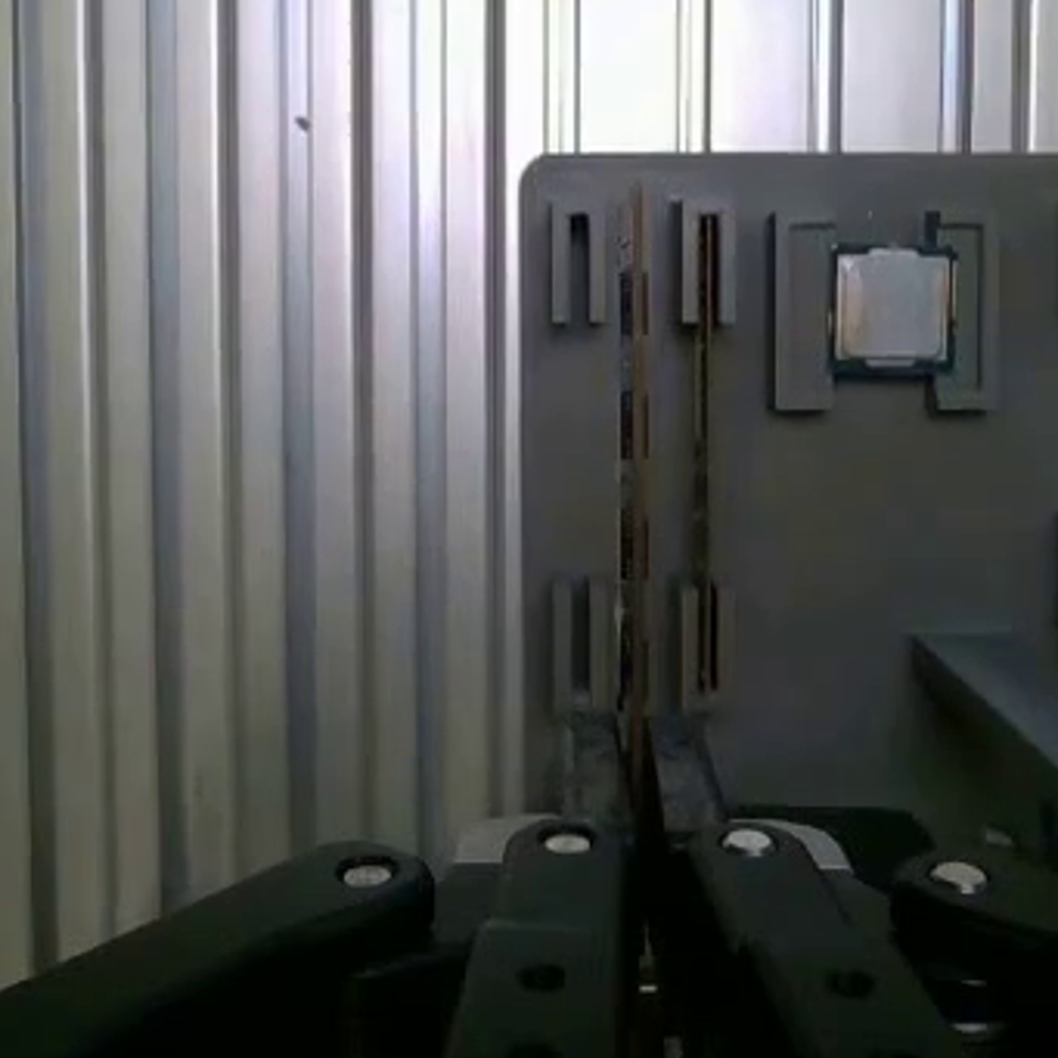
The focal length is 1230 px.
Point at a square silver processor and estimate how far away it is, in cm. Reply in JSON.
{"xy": [895, 290], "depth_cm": 34.7}
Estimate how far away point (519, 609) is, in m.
0.368
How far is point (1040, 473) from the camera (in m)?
0.361
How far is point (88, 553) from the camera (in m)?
0.369
